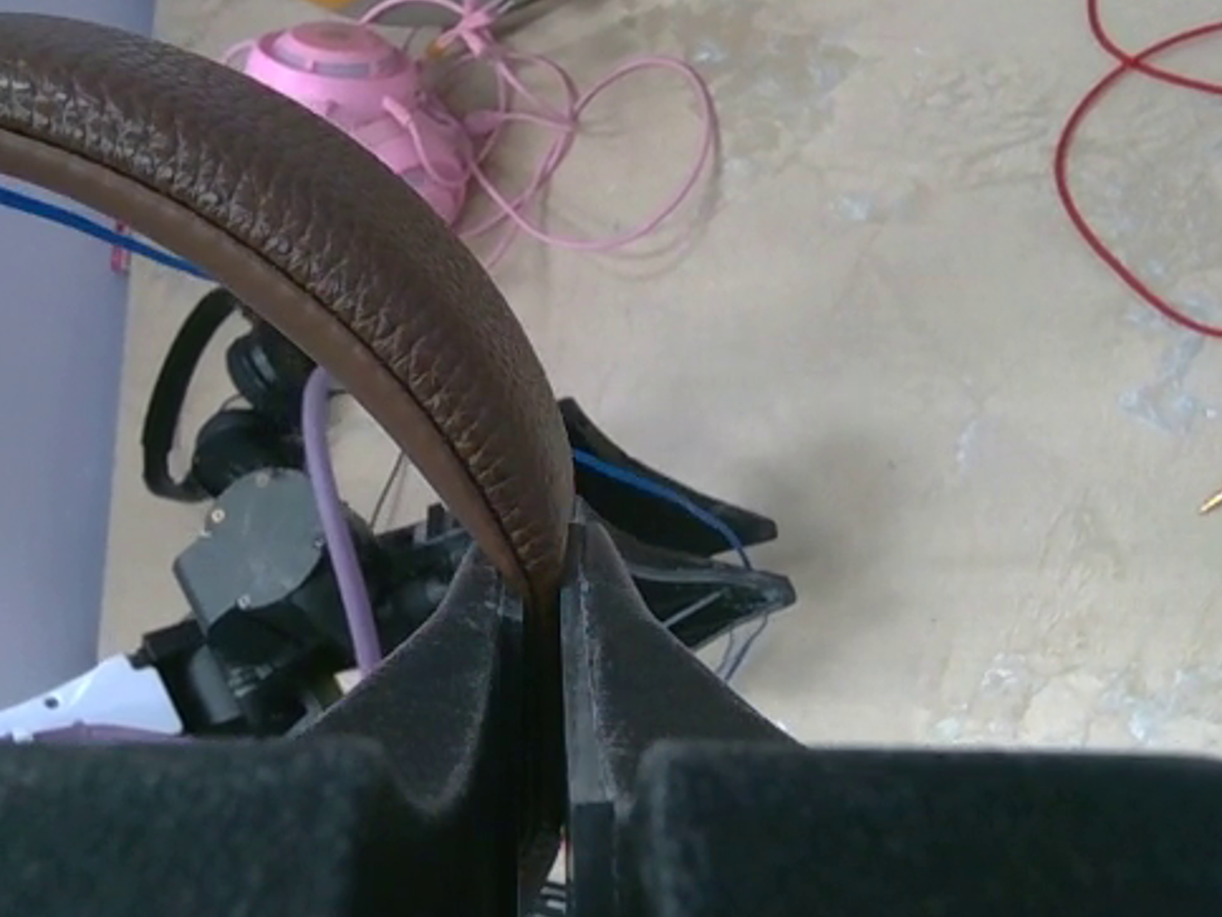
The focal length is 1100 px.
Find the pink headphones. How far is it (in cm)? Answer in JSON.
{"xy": [332, 64], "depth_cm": 62.2}
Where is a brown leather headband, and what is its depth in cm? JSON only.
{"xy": [77, 107], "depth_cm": 10.1}
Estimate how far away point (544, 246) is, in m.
0.663
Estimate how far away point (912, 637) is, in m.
0.511
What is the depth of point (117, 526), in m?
0.875
